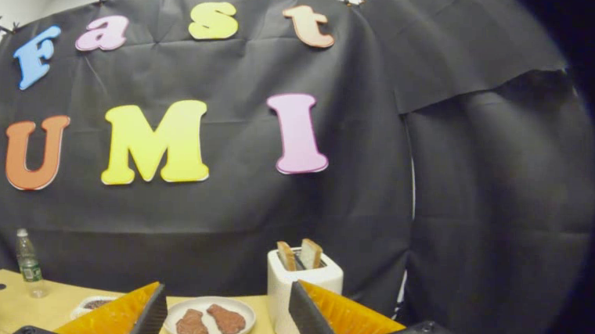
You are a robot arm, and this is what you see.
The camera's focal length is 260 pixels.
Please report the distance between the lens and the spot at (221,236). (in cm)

71 centimetres.

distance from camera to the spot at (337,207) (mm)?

Its depth is about 828 millimetres.

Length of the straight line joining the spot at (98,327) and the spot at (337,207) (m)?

Somewhere around 0.80 metres.

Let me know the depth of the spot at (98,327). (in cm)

Maybe 6 centimetres.

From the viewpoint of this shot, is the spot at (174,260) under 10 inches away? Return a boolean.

False

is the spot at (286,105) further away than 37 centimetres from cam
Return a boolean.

True

